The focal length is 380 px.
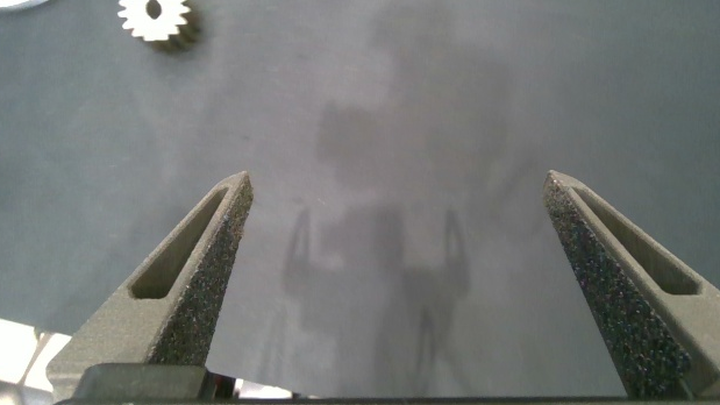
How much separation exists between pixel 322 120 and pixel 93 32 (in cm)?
17.7

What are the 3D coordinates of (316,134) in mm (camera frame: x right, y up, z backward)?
(-31, 49, -270)

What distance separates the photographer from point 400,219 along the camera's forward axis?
27.0 cm

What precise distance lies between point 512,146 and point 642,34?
0.408 ft

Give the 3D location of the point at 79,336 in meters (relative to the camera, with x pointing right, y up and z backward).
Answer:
(-0.051, -0.025, -0.069)

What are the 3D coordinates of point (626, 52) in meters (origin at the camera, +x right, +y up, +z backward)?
(0.192, 0.108, -0.268)

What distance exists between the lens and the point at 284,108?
0.270m

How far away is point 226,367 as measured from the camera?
0.271 metres

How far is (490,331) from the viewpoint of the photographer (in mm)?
270

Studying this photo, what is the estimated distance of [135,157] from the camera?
270 millimetres

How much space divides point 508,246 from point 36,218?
34.0 centimetres

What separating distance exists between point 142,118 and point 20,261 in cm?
13.5

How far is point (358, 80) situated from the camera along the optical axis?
0.882 ft

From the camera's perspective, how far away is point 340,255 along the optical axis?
270 mm

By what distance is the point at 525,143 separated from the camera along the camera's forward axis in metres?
0.269

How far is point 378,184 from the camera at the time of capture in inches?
10.61

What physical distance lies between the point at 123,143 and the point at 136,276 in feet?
0.757

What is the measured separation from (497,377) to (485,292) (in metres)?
0.062
